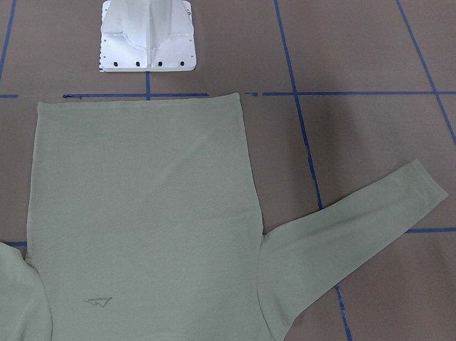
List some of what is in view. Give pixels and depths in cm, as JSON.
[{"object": "olive green long-sleeve shirt", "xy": [142, 257], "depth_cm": 81.3}]
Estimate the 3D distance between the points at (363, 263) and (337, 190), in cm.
17.9
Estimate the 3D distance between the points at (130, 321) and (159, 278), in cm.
10.3
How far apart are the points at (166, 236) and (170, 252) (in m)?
0.037
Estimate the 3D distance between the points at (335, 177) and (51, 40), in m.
0.854
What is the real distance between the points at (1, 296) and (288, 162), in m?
0.715
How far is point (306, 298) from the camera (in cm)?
79.0
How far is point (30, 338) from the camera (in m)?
0.735
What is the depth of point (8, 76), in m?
1.007
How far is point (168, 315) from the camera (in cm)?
75.8
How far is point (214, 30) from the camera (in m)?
1.117
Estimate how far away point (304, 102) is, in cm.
101.6
